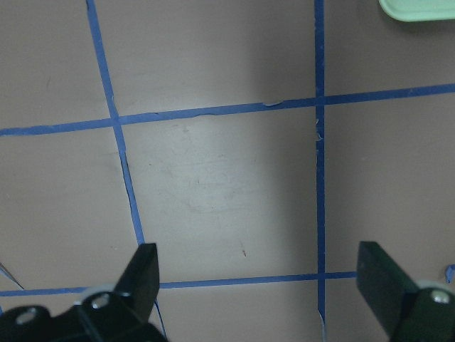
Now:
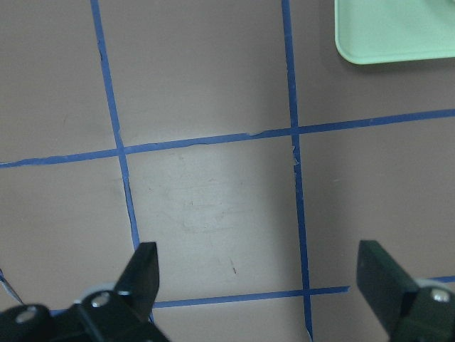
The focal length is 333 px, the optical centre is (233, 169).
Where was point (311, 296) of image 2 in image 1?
[326, 280]
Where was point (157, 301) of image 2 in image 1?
[162, 283]
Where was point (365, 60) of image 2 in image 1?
[413, 16]
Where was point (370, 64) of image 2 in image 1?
[416, 21]
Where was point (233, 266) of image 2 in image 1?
[243, 249]
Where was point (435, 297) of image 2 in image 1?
on the gripper
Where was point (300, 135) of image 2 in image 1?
[325, 107]
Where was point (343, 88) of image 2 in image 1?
[381, 50]
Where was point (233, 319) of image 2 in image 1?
[241, 301]
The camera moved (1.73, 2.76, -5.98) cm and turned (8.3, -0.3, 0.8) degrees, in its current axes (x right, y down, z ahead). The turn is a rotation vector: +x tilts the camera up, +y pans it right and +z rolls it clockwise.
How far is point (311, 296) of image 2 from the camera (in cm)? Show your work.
In image 1: (326, 280)
Lens distortion: small
Corrected for the turn = (326, 280) rotated by (-8.3, 0.3, -0.8) degrees = (336, 336)
Shift in y = 336 - 296 = 40 px
Pixels from centre = 336 - 169 = 167 px
Depth = (focal length × move down - pixels from centre × move ahead) / shift = (333 × 2.76 - 167 × (-5.98)) / 40 = (919.08 - (-998.66)) / 40 = 1917.74 / 40 = 47.9 cm
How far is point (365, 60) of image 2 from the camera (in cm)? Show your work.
In image 1: (413, 16)
Lens distortion: small
Corrected for the turn = (413, 16) rotated by (-8.3, 0.3, -0.8) degrees = (404, 68)
Shift in x = 404 - 365 = 39 px
Pixels from centre = 404 - 233 = 171 px
Depth = (focal length × move right - pixels from centre × move ahead) / shift = (333 × 1.73 - 171 × (-5.98)) / 39 = (576.09 - (-1022.58)) / 39 = 1598.67 / 39 = 41.0 cm
